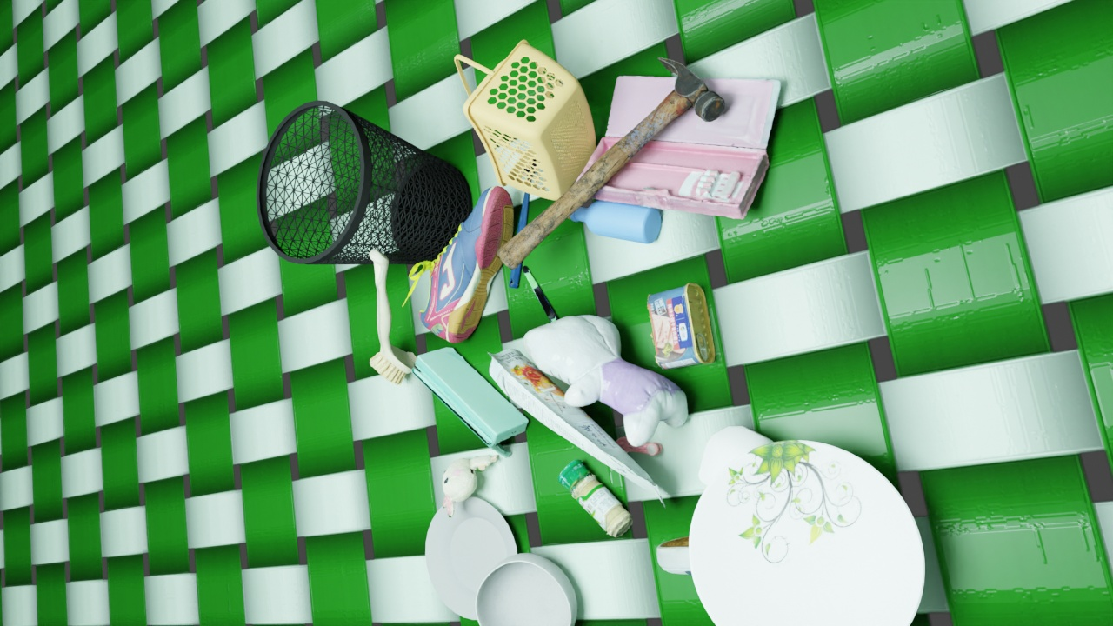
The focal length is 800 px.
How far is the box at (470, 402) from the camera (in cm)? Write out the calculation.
Edge pixels: (415, 359), (511, 452)
Real size across the line of sight ≈ 19.4 cm
Size in the image = √((511 - 415)² + (452 - 359)²) = 134 px
Distance from the camera = focal length · real size / size in the image = 800 · 19.4 / 134 = 115.8 cm
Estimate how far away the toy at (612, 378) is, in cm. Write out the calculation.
Edge pixels: (533, 328), (650, 440)
Real size across the line of sight ≈ 19.9 cm
Size in the image = √((650 - 533)² + (440 - 328)²) = 162 px
Distance from the camera = focal length · real size / size in the image = 800 · 19.9 / 162 = 98.3 cm
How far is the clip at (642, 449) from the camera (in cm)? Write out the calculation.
Edge pixels: (616, 442), (662, 450)
Real size across the line of sight ≈ 6.0 cm
Size in the image = √((662 - 616)² + (450 - 442)²) = 47 px
Distance from the camera = focal length · real size / size in the image = 800 · 6.0 / 47 = 102.1 cm
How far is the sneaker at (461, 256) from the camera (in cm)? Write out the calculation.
Edge pixels: (497, 185), (439, 337)
Real size across the line of sight ≈ 23.2 cm
Size in the image = √((497 - 439)² + (337 - 185)²) = 163 px
Distance from the camera = focal length · real size / size in the image = 800 · 23.2 / 163 = 113.9 cm
